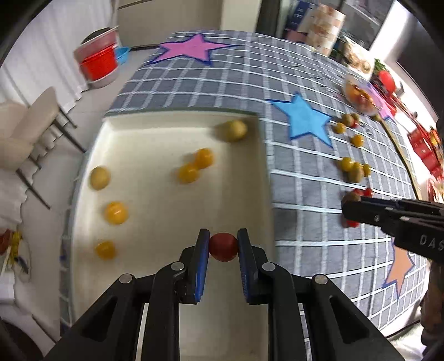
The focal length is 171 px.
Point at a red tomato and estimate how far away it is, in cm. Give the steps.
Location: (223, 247)
Endpoints: (223, 232), (223, 262)
Span in the image = 262 - 232 = 30 px
Actual span ~ 2.0 cm
Depth = focal length * actual span / span in the image = 171 * 2.0 / 30 = 11.4 cm
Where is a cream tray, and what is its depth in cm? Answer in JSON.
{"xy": [155, 219], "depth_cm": 16.8}
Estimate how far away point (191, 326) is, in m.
0.131
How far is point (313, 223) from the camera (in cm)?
18.5
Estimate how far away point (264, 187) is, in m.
0.168
